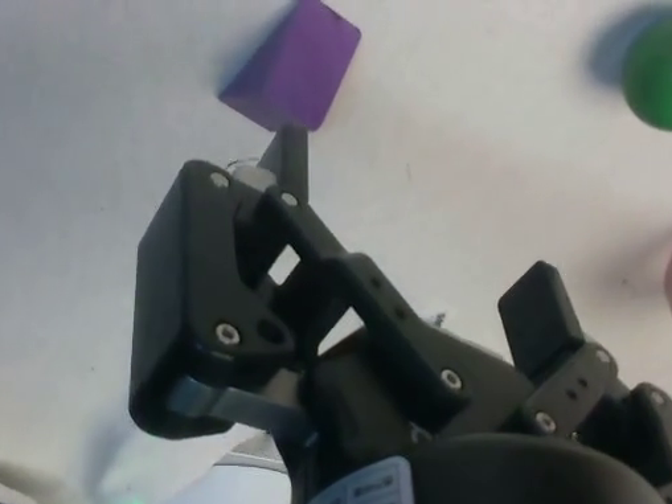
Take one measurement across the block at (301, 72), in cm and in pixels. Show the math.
Real size ≈ 3.4 cm
Edge pixels: (262, 44), (333, 96)
Size in pixels = √((333 - 262)² + (96 - 44)²) = 88 px
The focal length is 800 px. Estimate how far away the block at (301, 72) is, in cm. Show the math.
Depth = focal length × real size / size in pixels = 800 × 3.4 / 88 = 30.9 cm
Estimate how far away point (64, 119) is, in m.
0.340
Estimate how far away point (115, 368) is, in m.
0.479
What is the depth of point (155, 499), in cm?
54.4
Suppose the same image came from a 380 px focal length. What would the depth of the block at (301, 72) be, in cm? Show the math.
Depth = focal length × real size / size in pixels = 380 × 3.4 / 88 = 14.7 cm
